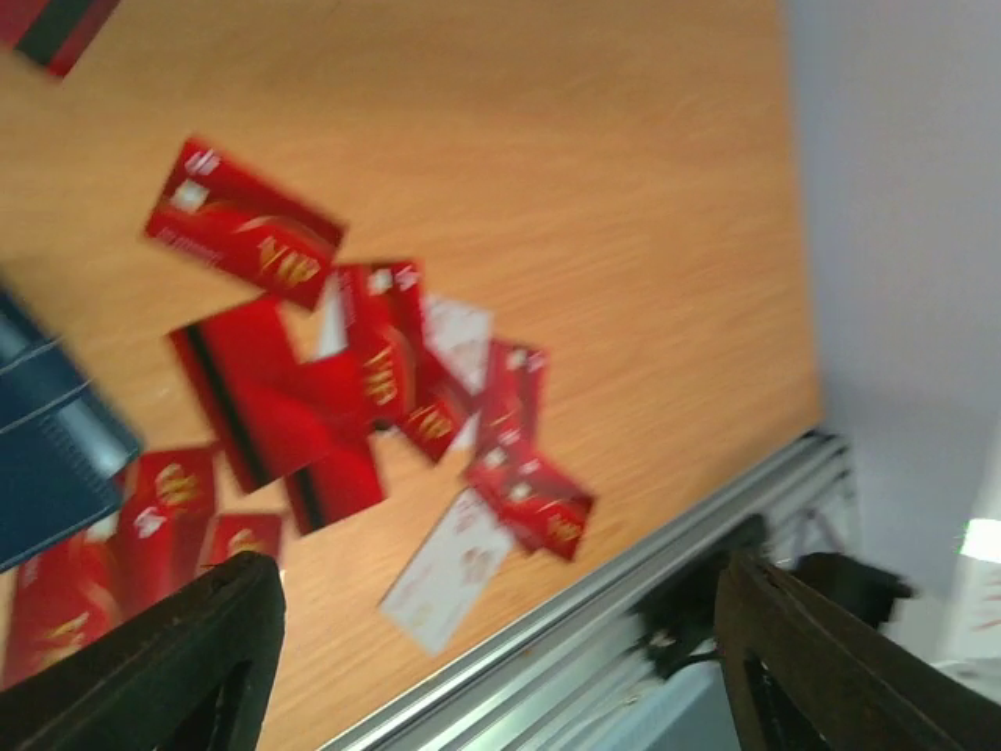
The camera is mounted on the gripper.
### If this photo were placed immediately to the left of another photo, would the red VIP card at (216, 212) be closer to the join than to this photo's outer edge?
No

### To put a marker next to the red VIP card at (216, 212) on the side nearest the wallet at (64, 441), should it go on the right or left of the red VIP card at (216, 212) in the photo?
Left

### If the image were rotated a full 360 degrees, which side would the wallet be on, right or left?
Left

